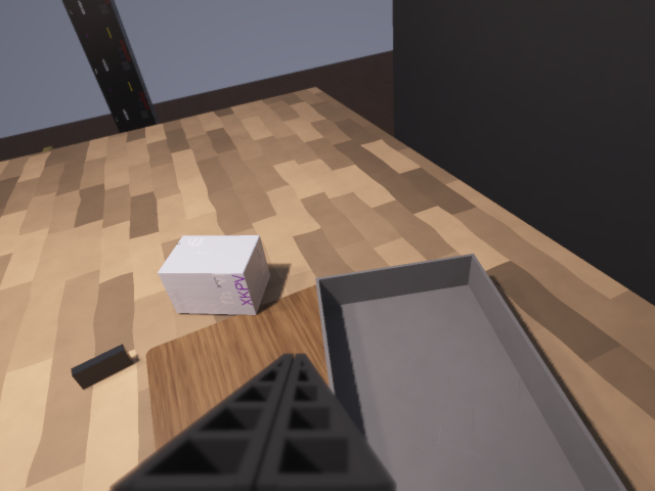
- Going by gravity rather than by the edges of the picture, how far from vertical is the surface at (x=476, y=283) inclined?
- Around 0 deg
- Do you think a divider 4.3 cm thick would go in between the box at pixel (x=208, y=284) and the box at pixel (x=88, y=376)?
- Yep
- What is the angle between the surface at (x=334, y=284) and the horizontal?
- Around 90 deg
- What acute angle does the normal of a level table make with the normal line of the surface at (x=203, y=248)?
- Around 0 deg
